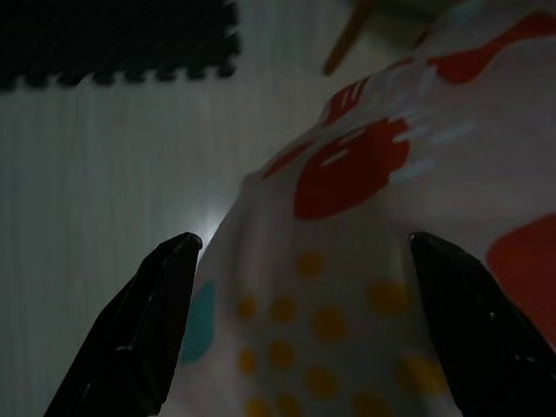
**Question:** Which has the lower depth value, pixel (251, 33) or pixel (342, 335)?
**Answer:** Pixel (342, 335).

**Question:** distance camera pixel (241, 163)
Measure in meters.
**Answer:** 0.701 meters.

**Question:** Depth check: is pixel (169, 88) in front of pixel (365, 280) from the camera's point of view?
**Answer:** No.

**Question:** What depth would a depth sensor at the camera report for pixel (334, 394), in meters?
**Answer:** 0.114 meters.

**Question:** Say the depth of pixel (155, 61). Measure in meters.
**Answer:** 0.667 meters.

